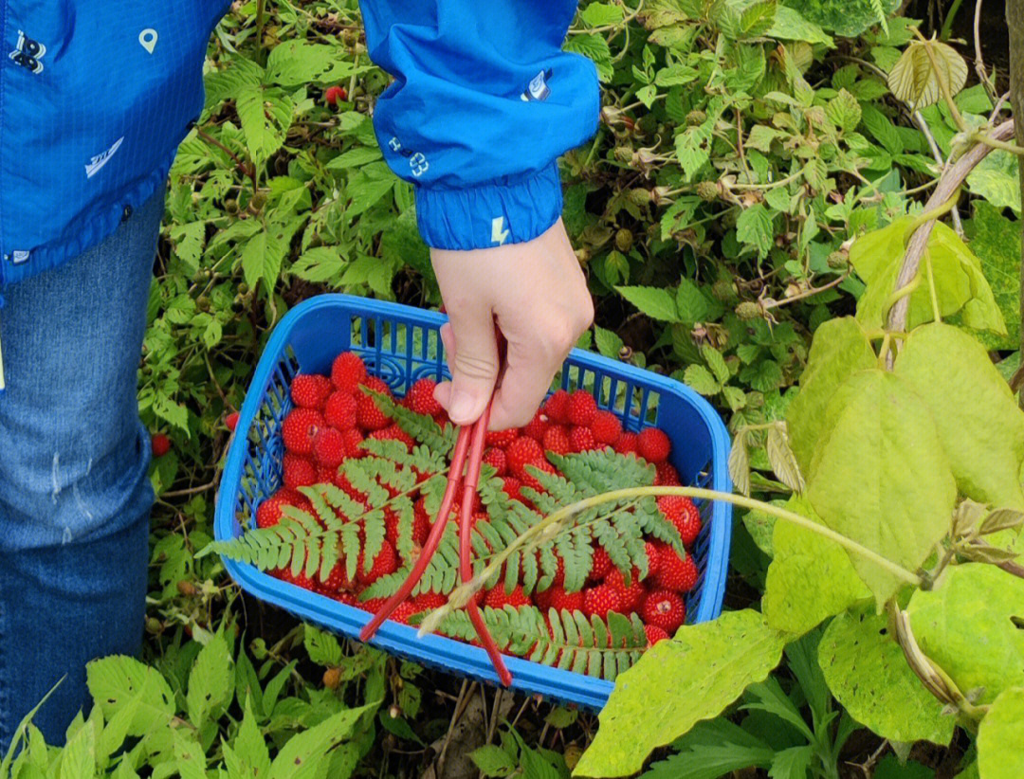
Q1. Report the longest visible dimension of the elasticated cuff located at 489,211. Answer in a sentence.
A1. It measures roughly 66 mm.

